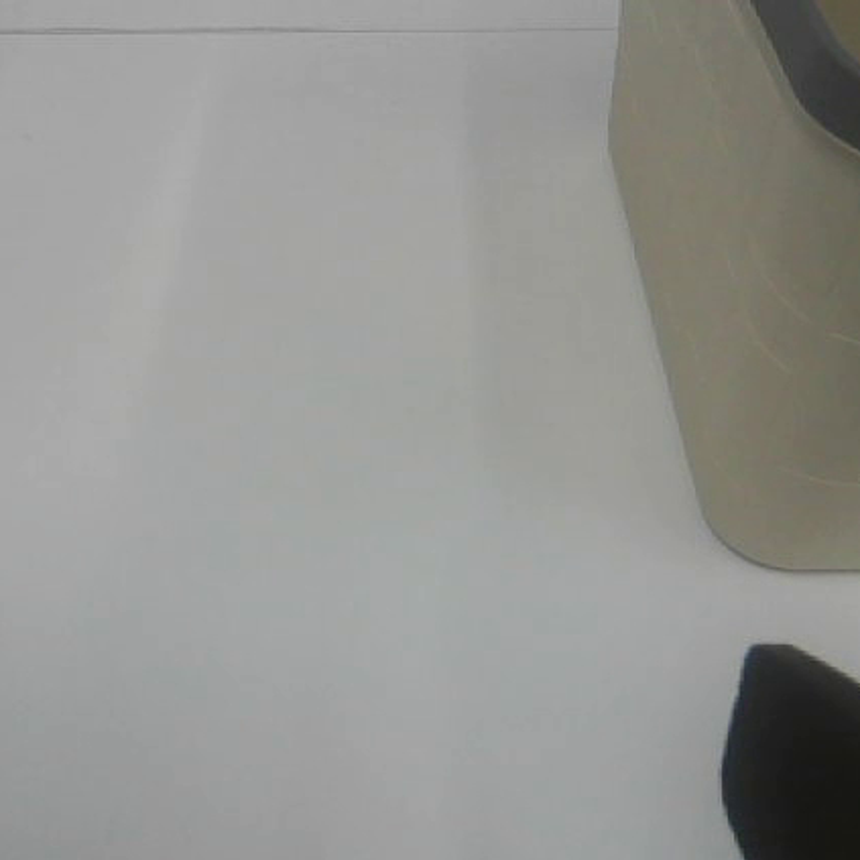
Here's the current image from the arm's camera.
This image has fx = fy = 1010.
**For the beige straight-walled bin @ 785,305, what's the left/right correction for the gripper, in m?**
Right 0.143 meters.

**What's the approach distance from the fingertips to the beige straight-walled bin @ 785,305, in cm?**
Roughly 20.8 centimeters.

